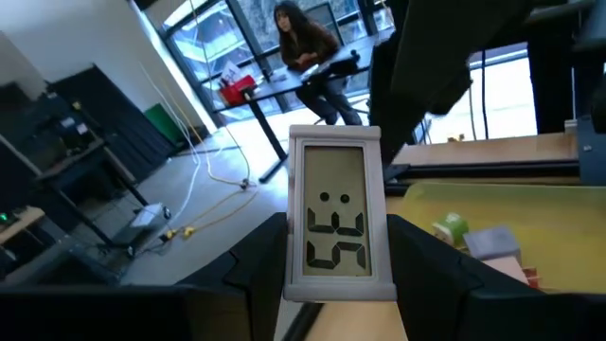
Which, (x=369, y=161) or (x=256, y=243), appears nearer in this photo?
(x=256, y=243)

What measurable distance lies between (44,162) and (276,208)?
2.028 metres

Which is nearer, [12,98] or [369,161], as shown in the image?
[369,161]

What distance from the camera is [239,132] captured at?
4.553 meters

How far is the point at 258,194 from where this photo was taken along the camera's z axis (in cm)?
276.1

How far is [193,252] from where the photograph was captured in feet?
7.928

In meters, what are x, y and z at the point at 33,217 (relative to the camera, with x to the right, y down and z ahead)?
(-1.876, 0.303, 2.088)

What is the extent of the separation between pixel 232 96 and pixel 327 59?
858 millimetres

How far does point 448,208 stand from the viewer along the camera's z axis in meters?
0.487

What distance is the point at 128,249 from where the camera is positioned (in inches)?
111.19

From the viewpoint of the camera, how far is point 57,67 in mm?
3867

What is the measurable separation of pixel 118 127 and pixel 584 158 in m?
5.028

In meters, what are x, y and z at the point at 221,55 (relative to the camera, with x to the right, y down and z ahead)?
(-1.166, -1.625, 4.202)

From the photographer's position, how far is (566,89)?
69.0 cm

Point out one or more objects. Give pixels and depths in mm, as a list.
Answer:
- small white digital display (333,213): 105 mm

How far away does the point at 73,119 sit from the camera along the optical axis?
2.561 metres

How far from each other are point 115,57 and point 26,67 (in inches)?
38.85

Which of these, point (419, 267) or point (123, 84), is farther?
point (123, 84)
